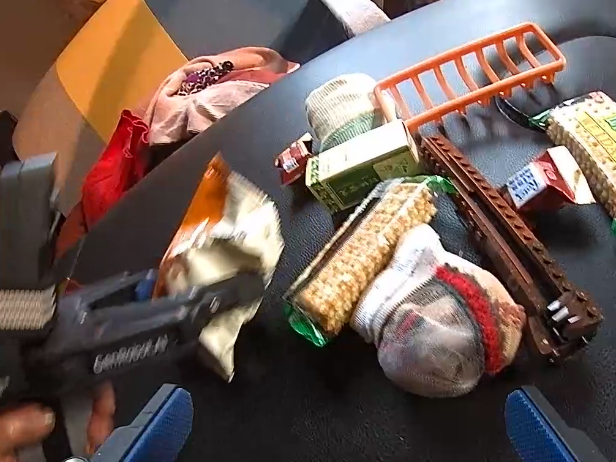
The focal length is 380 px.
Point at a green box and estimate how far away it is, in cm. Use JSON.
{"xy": [362, 166], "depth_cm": 22.3}
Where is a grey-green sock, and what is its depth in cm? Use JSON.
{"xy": [343, 111], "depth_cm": 25.7}
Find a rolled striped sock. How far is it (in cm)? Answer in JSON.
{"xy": [435, 331], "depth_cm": 13.1}
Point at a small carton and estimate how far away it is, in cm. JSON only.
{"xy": [545, 184], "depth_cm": 15.9}
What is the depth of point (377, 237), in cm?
18.1
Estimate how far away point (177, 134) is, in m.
0.596
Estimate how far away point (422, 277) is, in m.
0.151
